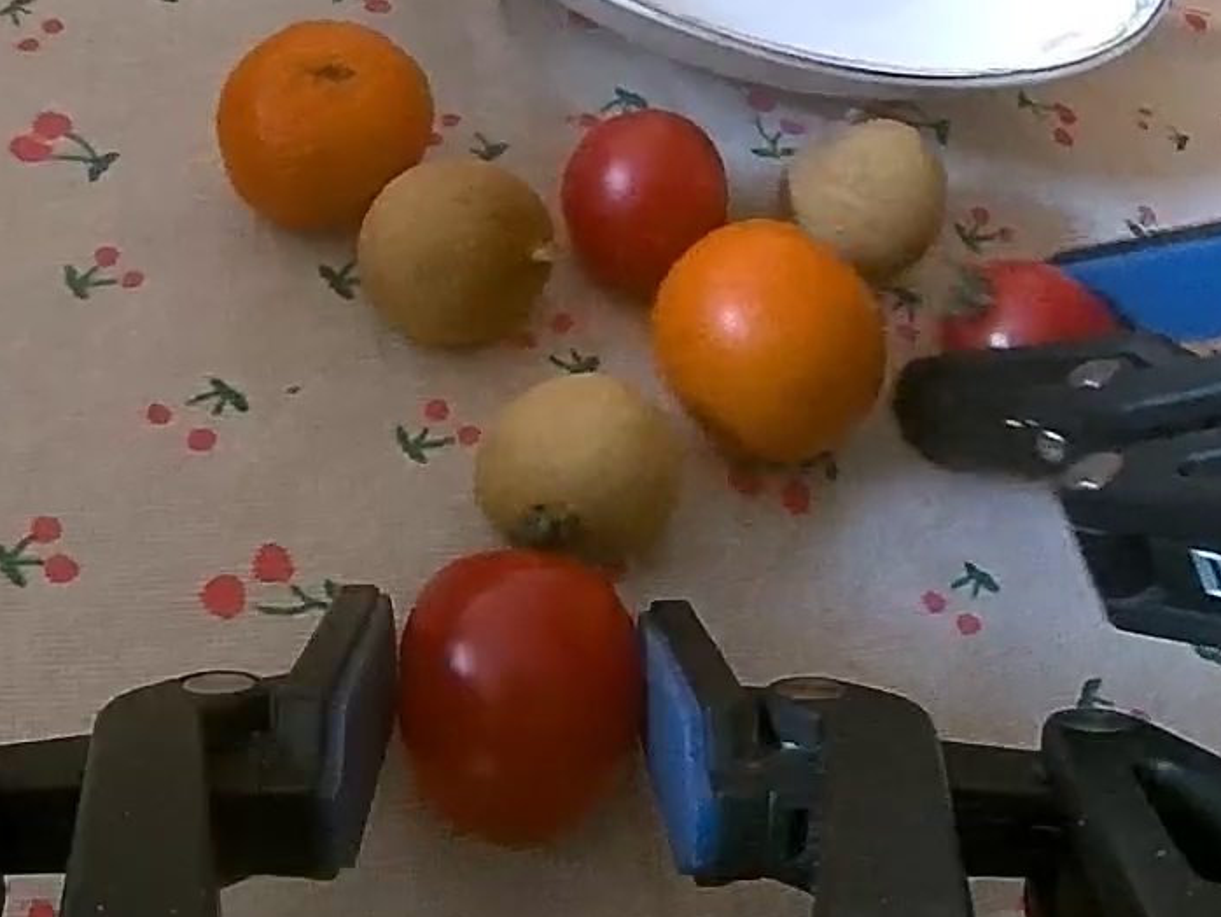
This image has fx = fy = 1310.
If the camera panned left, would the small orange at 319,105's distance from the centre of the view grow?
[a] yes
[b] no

b

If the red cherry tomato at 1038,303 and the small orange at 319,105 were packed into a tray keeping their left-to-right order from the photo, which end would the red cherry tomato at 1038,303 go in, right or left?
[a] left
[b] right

b

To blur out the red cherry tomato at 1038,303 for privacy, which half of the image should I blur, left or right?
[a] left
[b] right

b

